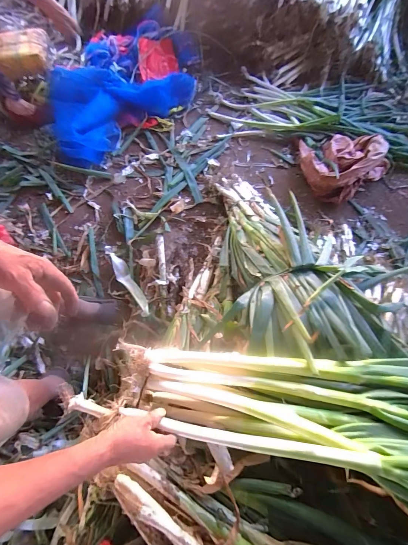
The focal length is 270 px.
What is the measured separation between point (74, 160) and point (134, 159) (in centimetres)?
26.0

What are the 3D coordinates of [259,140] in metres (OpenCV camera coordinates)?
(0.275, -0.649, 1.345)

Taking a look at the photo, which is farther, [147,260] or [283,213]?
[147,260]

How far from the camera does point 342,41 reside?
1.35 meters

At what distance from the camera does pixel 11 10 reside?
5.371 feet

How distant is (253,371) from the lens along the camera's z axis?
0.60 meters

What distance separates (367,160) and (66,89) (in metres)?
1.43

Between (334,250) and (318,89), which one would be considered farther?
(318,89)

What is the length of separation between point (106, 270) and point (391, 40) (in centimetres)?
182.7

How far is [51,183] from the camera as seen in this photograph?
1.21 meters

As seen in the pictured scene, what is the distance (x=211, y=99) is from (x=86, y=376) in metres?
1.45

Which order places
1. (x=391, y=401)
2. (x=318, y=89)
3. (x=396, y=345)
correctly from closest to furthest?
1. (x=391, y=401)
2. (x=396, y=345)
3. (x=318, y=89)

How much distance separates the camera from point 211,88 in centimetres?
151.0

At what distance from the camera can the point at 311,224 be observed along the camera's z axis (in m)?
1.17

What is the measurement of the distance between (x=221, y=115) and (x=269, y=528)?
157.7 centimetres

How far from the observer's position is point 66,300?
410 millimetres

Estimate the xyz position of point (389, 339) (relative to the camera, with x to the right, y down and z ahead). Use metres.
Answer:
(0.417, 0.149, 0.604)

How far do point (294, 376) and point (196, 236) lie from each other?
721 mm

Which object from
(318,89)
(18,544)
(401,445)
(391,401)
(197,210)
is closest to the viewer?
(401,445)

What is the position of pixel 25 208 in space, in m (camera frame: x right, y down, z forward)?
(-0.759, -0.270, 1.179)

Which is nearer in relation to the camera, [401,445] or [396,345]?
[401,445]

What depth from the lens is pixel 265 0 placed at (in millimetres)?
1304

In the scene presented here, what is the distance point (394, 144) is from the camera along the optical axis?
1.23m
